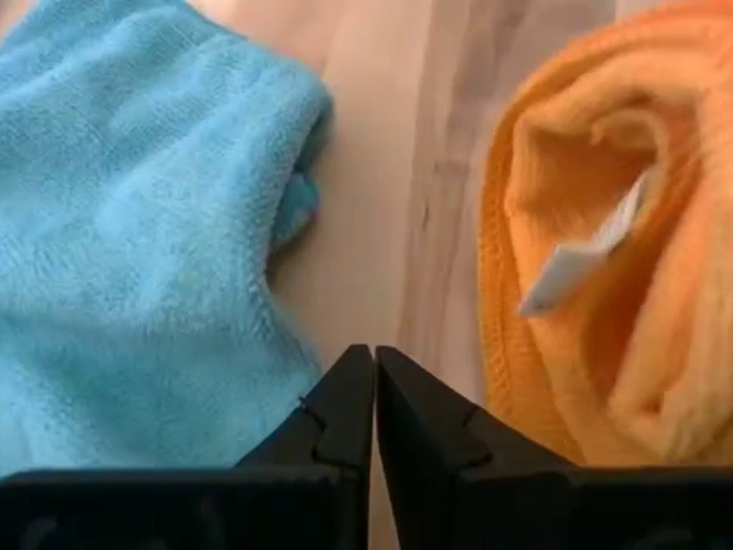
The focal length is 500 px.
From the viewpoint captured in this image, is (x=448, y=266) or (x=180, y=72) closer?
(x=448, y=266)

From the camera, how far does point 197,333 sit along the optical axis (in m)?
0.12

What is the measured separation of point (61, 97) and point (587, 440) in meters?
0.18

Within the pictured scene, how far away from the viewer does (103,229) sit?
13.9 cm

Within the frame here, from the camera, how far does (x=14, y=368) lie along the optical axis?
0.431ft

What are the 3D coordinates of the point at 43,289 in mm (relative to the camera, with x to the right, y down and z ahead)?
(-91, 4, 131)

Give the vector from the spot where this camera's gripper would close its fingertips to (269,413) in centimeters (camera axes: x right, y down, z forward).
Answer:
(-2.4, 1.2, 0.5)

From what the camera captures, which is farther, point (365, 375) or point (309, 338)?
point (309, 338)

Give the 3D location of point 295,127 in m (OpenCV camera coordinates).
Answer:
(-0.020, -0.041, 0.136)

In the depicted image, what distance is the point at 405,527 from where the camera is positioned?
0.260ft

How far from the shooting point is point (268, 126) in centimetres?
13.6

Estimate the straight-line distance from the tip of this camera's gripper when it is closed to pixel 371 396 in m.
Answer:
0.03

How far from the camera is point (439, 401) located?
7.8 cm

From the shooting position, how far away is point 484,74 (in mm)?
161

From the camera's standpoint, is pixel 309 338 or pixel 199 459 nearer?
pixel 199 459

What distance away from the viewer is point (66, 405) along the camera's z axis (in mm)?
124

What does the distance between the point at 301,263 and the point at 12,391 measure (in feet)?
0.29

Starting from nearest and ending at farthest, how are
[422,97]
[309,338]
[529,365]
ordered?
[529,365]
[309,338]
[422,97]

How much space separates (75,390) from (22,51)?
0.13 metres

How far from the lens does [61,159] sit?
0.502ft

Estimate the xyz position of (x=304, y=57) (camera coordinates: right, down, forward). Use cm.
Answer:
(-2.2, -7.7, 17.4)

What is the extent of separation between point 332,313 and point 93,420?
69 mm

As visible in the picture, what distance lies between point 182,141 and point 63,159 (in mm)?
43

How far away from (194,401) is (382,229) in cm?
7.0

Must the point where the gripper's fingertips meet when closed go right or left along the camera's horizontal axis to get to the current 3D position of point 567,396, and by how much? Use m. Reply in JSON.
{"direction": "right", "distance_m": 0.041}

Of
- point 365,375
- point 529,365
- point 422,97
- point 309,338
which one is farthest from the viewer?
point 422,97

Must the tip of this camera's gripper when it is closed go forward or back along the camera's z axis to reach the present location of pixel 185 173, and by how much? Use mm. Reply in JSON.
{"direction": "forward", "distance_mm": 28}
